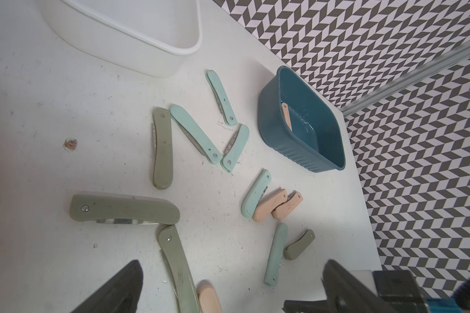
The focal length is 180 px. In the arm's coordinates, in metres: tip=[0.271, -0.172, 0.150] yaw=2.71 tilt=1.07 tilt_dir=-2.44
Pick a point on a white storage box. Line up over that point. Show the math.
White storage box: pixel (161, 27)
Spot straight below the gripper: (146, 259)
Offset right in the picture ≈ -0.038 m, ignoring height (the point only appears right of the landing spot because of the viewpoint)
Offset up in the picture ≈ 0.310 m
Picture right, in the arm's axes = (cos(yaw), sin(yaw)) = (cos(2.71), sin(2.71)) = (-0.908, 0.418)
Picture up, in the arm's axes = (-sin(yaw), cos(yaw)) = (-0.418, -0.908)
Move = offset right × picture right + offset up × picture up = -0.038 × (-0.908, 0.418) + 0.310 × (-0.418, -0.908) = (-0.095, -0.297) m
Goal = tip + move = (0.271, -0.172) + (-0.095, -0.297) = (0.176, -0.469) m
Length of the move = √((-0.095)² + (-0.297)²) = 0.312 m
Lined up before the move (within 0.02 m)? 0.312 ≥ 0.02, so no
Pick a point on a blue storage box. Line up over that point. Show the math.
Blue storage box: pixel (286, 91)
Spot straight below the gripper: (146, 259)
Offset right in the picture ≈ 0.244 m
Offset up in the picture ≈ 0.326 m
Picture right, in the arm's axes = (cos(yaw), sin(yaw)) = (cos(2.71), sin(2.71)) = (-0.908, 0.418)
Picture up, in the arm's axes = (-sin(yaw), cos(yaw)) = (-0.418, -0.908)
Move = offset right × picture right + offset up × picture up = 0.244 × (-0.908, 0.418) + 0.326 × (-0.418, -0.908) = (-0.358, -0.194) m
Goal = tip + move = (0.271, -0.172) + (-0.358, -0.194) = (-0.087, -0.366) m
Length of the move = √((-0.358)² + (-0.194)²) = 0.407 m
Lined up before the move (within 0.02 m)? 0.407 ≥ 0.02, so no
